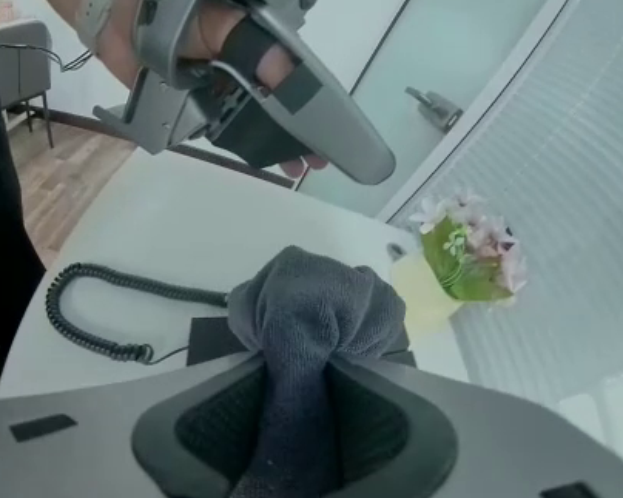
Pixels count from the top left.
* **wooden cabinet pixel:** not in this picture
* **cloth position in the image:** <310, 304>
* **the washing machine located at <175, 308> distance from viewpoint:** washing machine not visible
